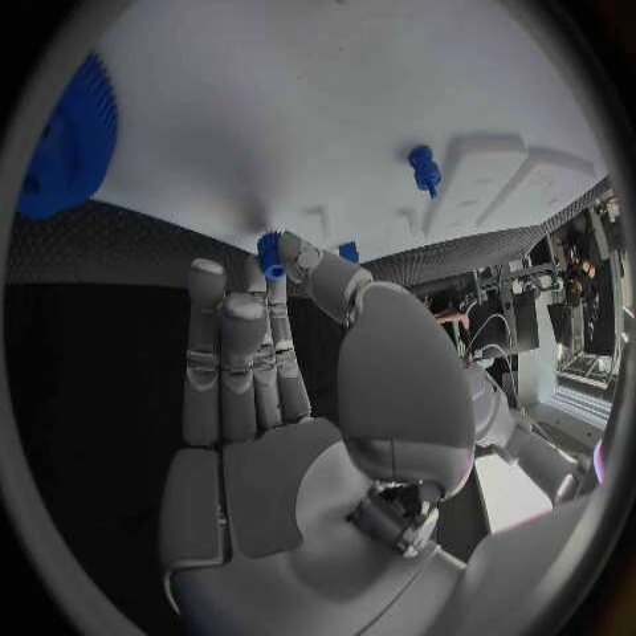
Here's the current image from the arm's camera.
more distant of the spot at pixel column 372, row 146 / the spot at pixel column 422, row 228	The spot at pixel column 422, row 228
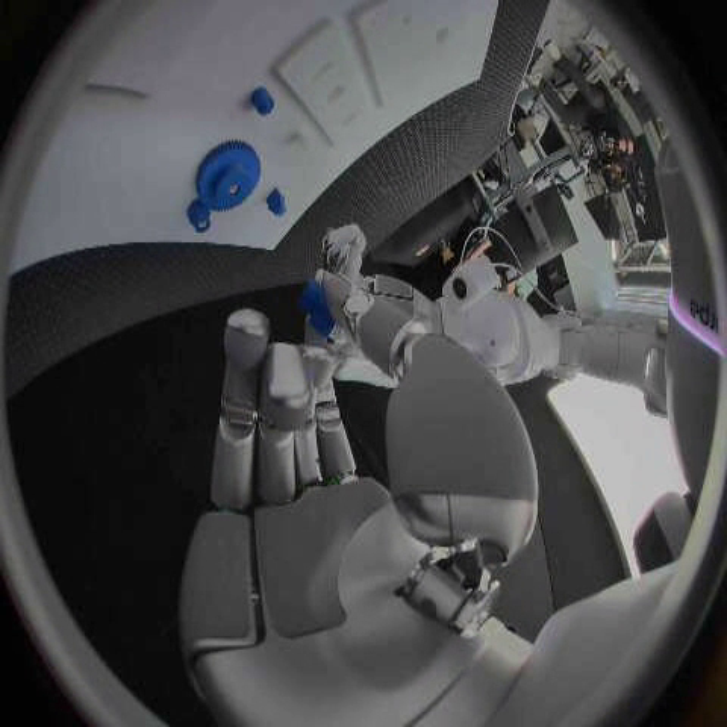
more distant of the spot at pixel column 264, row 215 / the spot at pixel column 323, row 223	The spot at pixel column 323, row 223
